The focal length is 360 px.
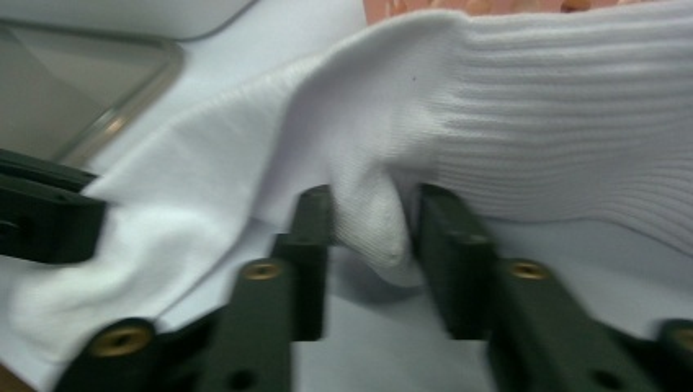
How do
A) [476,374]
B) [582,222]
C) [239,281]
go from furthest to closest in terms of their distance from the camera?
[582,222]
[476,374]
[239,281]

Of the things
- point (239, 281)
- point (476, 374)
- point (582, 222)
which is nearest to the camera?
point (239, 281)

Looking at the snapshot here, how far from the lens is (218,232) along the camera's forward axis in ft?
0.366

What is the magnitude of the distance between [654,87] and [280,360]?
0.285 feet

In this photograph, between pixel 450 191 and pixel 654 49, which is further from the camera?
pixel 450 191

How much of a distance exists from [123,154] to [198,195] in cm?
9.2

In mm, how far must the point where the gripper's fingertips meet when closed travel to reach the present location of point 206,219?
53

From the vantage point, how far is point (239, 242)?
0.114 metres

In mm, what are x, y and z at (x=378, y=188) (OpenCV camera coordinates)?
(9, -2, 93)

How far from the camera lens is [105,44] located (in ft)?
0.832

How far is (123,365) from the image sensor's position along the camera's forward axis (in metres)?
0.051

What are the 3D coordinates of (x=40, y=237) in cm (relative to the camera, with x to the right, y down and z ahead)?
(-9.3, 1.3, 10.8)

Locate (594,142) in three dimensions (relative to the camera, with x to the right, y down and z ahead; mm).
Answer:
(57, -12, 80)

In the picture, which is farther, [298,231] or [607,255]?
[607,255]

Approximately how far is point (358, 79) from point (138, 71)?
0.190m

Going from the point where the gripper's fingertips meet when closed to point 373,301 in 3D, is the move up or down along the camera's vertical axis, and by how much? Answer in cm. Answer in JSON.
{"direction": "down", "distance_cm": 2.5}

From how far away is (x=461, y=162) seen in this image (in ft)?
0.294

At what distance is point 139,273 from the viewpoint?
0.102 m

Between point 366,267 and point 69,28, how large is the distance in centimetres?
33.0

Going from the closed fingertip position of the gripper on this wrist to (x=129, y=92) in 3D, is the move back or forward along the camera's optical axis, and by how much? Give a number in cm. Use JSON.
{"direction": "forward", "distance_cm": 9.3}

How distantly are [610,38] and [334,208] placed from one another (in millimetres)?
71

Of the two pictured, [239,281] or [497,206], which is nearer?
[239,281]

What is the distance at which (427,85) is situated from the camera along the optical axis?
8.7cm

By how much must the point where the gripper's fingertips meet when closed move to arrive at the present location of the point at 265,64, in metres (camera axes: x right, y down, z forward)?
(-0.054, -0.081, 0.089)

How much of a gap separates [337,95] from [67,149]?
16.4 centimetres

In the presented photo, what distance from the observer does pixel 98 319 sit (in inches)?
3.88

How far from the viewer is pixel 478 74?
0.081 metres
